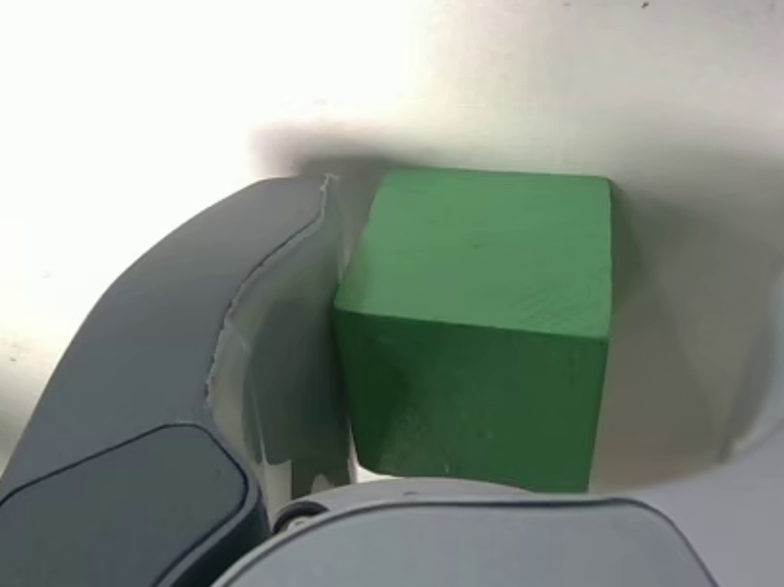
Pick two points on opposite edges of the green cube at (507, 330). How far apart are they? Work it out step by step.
True span ≈ 3.8 cm
Endpoints: (335, 321), (609, 336)
Span in pixels = sqrt((609 - 335)^2 + (336 - 321)^2) = 274 px
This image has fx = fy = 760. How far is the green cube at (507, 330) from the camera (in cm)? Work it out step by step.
Distance = focal length * true span / span in pixels = 760 * 3.8 / 274 = 10.5 cm
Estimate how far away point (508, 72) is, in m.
0.12
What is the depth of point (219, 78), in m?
0.14
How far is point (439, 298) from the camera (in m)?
0.11
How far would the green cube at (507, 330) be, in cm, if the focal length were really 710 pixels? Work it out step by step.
Distance = focal length * true span / span in pixels = 710 * 3.8 / 274 = 9.8 cm
